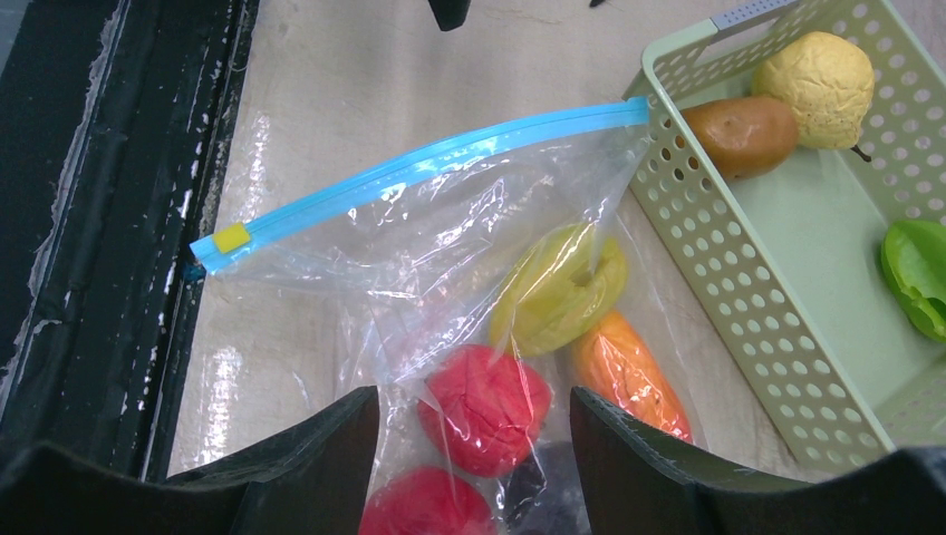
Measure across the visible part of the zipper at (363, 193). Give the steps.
Physical size ≈ 25.5 cm
Edges: (194, 253), (643, 96)
Size in pixels = √((643 - 194)² + (253 - 96)²) = 476 px
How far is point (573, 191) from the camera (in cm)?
26.2
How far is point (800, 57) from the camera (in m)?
0.328
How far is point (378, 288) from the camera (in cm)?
23.5
